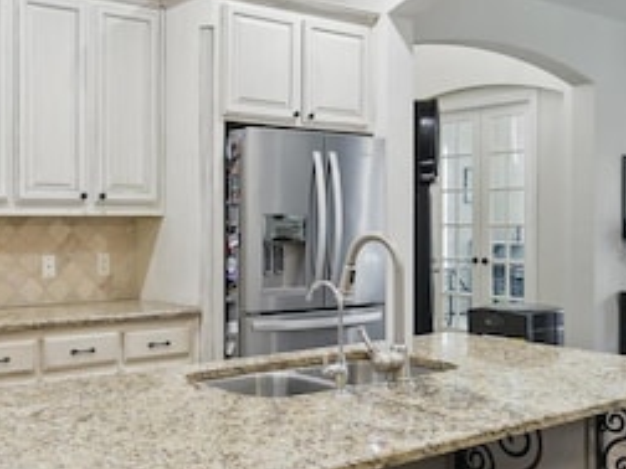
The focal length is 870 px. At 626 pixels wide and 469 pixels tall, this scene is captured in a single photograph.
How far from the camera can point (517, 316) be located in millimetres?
6122

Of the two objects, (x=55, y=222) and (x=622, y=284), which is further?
(x=622, y=284)

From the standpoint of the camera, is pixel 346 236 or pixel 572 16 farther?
pixel 572 16

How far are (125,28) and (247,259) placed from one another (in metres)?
1.26

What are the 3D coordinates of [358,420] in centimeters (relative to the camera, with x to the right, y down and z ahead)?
(9, 39, 184)

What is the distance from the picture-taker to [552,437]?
99.1 inches

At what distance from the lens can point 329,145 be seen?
431cm

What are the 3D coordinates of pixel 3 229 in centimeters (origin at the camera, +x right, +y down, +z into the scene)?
(-146, -2, 402)

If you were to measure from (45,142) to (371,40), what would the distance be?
6.03ft

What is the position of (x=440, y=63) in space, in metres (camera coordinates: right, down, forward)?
(1.09, -1.48, 7.63)

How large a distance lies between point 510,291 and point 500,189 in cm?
85

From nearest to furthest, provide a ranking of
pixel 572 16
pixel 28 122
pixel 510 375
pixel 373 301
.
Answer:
pixel 510 375 → pixel 28 122 → pixel 373 301 → pixel 572 16

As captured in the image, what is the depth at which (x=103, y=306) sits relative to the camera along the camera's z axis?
4193 millimetres

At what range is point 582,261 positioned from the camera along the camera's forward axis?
22.6ft

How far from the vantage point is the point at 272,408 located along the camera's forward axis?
76.7 inches

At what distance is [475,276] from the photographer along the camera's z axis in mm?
7604

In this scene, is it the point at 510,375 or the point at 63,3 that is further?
the point at 63,3

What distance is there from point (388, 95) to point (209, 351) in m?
1.71

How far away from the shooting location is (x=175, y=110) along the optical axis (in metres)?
4.21

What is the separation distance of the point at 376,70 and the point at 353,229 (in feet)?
3.01

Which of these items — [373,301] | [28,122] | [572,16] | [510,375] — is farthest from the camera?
[572,16]

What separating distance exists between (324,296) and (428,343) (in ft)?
4.43

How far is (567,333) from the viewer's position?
6.97m
